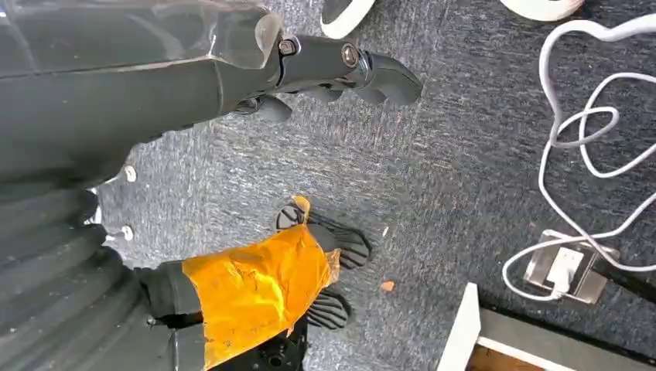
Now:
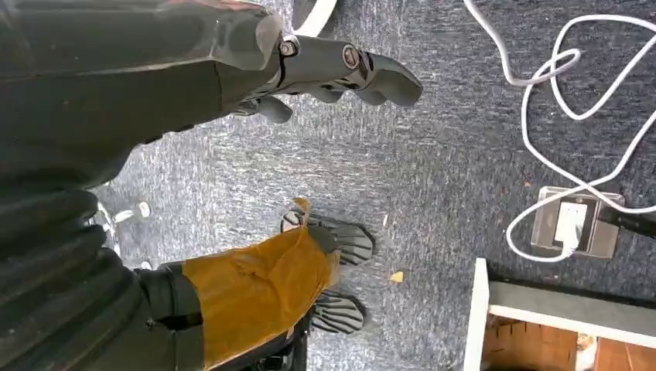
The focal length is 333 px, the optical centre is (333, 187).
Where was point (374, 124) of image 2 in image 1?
[390, 136]
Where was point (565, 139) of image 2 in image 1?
[578, 189]
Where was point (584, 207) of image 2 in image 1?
[580, 255]
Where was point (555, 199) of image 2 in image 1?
[555, 244]
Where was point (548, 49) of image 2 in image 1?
[583, 97]
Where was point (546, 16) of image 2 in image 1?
[590, 64]
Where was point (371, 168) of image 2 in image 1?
[380, 178]
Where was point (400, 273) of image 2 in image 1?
[391, 283]
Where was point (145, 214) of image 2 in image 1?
[131, 179]
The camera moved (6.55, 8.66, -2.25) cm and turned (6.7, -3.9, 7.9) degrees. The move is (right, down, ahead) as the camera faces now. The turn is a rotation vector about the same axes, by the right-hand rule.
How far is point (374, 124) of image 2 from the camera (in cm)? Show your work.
Match in image 1: (390, 136)
Lens distortion: small
With the camera's turn undone = (390, 136) rotated by (-6.7, 3.9, -7.9) degrees = (408, 166)
Disparity in y = 166 - 124 = 42 px
Pixels from centre = 166 - 187 = -21 px
Depth = (focal length * move down - pixels from centre * move ahead) / disparity = (333 * 8.66 - (-21) * (-2.25)) / 42 = (2883.78 - 47.25) / 42 = 2836.53 / 42 = 67.5 cm
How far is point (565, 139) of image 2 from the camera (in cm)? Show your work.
Match in image 1: (578, 189)
Lens distortion: small
With the camera's turn undone = (578, 189) rotated by (-6.7, 3.9, -7.9) degrees = (616, 192)
Disparity in y = 192 - 139 = 53 px
Pixels from centre = 192 - 187 = 5 px
Depth = (focal length * move down - pixels from centre * move ahead) / disparity = (333 * 8.66 - 5 * (-2.25)) / 53 = (2883.78 - (-11.25)) / 53 = 2895.03 / 53 = 54.6 cm
